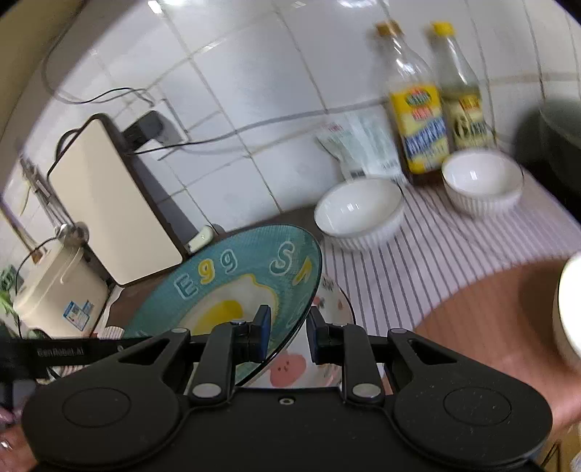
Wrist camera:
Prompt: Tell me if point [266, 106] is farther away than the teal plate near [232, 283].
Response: yes

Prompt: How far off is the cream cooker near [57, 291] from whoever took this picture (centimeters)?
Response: about 46.5 centimeters

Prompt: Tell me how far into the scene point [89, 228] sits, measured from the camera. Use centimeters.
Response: about 52.9 centimeters

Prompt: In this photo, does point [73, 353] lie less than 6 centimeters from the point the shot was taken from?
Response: no

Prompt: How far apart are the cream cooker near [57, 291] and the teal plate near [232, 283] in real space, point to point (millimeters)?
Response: about 554 millimeters

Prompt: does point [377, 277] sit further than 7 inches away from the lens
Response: yes

